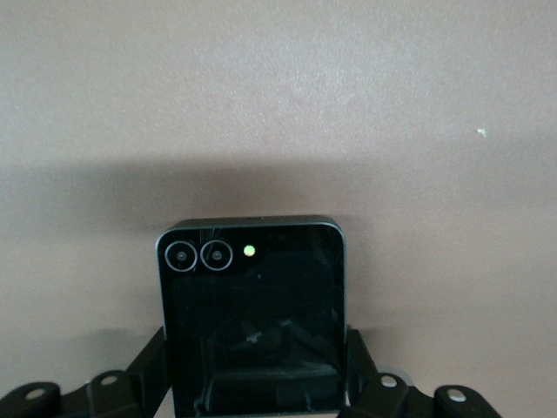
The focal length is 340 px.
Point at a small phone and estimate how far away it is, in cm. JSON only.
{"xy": [252, 286], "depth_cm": 12.6}
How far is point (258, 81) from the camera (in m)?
0.126
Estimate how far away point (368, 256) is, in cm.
14.2
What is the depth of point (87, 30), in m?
0.119
